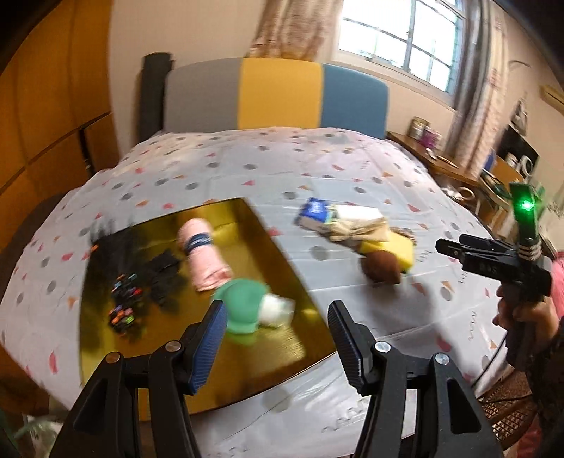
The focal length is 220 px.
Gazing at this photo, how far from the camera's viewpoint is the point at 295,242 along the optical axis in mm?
364

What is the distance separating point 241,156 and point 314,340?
54.0 centimetres

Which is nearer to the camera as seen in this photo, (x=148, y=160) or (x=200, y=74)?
(x=148, y=160)

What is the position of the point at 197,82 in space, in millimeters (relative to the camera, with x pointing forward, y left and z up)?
(753, 375, 767)

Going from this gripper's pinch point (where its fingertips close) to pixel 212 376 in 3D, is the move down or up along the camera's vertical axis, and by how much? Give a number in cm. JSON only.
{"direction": "down", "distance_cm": 11.1}

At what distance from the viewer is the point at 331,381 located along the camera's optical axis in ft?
0.677

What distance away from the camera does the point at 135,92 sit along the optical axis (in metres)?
0.871

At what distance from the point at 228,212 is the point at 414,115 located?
155.8cm

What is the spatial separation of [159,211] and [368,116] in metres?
1.037

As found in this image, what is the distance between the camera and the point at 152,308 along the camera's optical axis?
252 mm

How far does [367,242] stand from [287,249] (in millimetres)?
136

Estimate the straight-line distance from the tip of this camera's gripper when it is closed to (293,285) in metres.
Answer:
0.131

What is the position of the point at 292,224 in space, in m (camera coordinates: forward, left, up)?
(0.395, -0.029, 0.040)

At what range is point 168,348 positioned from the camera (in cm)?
7.1

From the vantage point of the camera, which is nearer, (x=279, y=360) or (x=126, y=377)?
(x=126, y=377)

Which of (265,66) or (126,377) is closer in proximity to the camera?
(126,377)

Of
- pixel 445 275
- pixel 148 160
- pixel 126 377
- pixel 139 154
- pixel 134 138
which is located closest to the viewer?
pixel 126 377

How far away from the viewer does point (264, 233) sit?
303mm

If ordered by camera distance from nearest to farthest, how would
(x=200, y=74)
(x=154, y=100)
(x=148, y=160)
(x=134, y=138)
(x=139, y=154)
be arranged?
(x=148, y=160) → (x=139, y=154) → (x=200, y=74) → (x=154, y=100) → (x=134, y=138)

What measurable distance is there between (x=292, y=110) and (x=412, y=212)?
0.719 m

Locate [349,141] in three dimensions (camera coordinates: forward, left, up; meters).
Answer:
(0.725, -0.276, 0.401)

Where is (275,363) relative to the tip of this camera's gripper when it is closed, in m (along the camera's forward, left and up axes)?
(0.091, 0.002, -0.098)

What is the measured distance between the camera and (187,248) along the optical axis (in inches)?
11.17

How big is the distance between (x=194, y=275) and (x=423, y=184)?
0.724 meters

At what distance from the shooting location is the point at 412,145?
100.7 centimetres

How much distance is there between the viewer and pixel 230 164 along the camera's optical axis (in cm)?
55.8

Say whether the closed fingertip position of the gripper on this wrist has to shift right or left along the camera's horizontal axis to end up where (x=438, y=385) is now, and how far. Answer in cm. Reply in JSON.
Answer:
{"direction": "right", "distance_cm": 5.5}
